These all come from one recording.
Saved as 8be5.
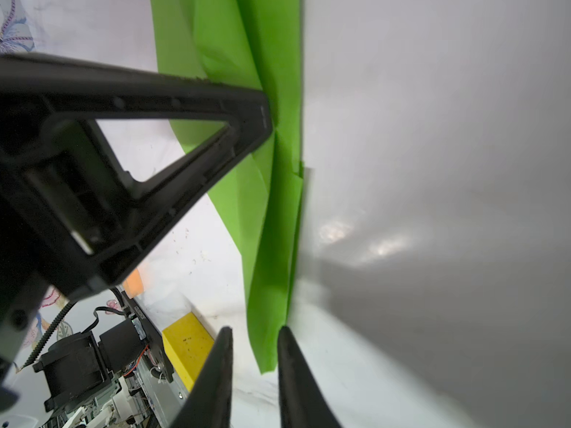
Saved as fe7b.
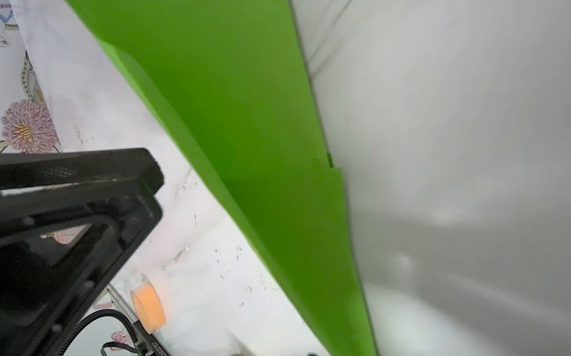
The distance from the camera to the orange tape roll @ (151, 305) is 0.332 metres.
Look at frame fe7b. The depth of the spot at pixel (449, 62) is 0.074 metres.
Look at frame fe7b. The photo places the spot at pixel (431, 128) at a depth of 0.081 metres.
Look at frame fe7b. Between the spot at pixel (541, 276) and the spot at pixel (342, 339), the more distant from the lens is the spot at pixel (342, 339).
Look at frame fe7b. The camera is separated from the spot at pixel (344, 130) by 0.100 metres.
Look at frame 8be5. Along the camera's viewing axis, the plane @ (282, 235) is 0.103 metres out.
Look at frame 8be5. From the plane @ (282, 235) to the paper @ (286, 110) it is 0.046 metres.
